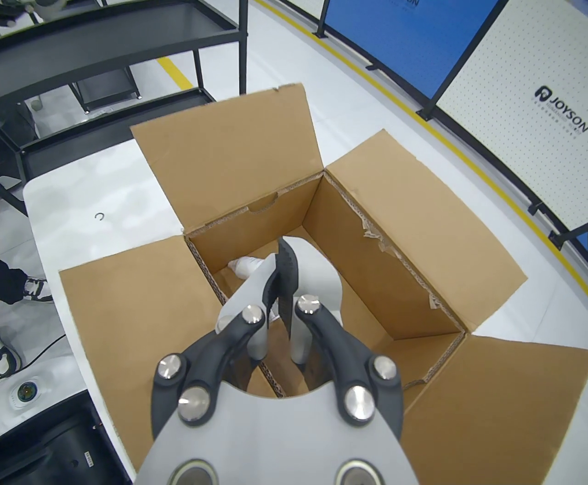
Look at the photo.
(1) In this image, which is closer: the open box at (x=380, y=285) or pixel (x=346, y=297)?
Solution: open box at (x=380, y=285)
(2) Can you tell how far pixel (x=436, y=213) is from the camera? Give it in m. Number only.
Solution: 0.317
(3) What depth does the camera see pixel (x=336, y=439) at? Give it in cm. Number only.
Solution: 5.3
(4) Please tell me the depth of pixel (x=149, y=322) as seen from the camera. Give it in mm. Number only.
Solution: 205
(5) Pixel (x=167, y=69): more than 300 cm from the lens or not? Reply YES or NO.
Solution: NO
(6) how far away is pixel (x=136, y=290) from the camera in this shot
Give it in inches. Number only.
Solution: 8.5
